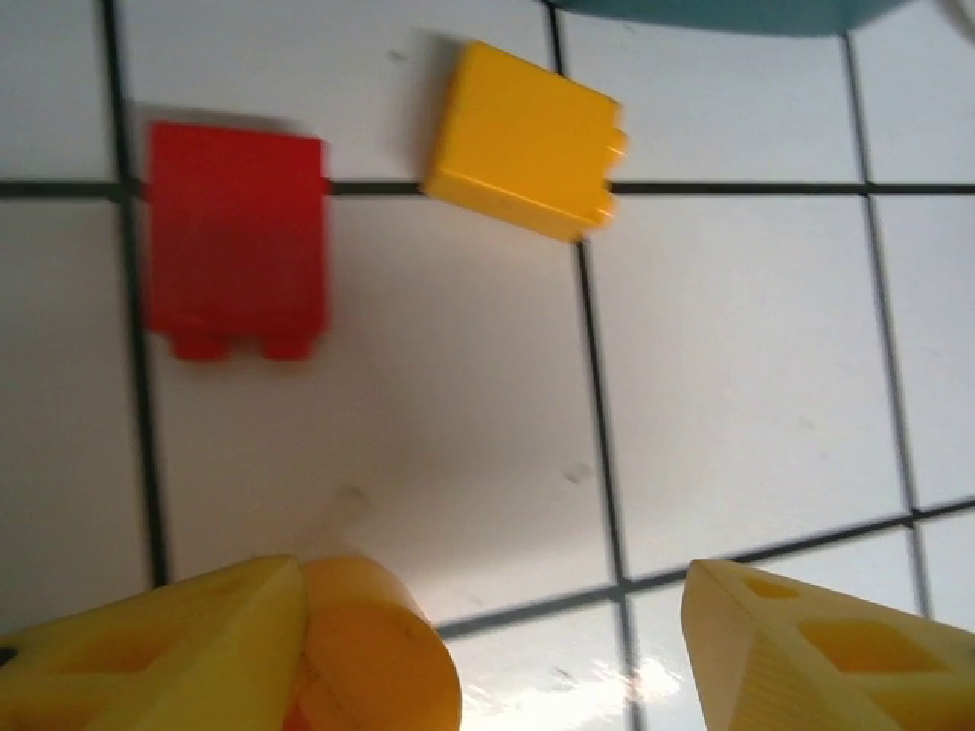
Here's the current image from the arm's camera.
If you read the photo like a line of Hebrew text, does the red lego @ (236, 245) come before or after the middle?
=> After
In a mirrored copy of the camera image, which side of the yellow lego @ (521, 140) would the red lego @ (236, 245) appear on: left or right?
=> Right
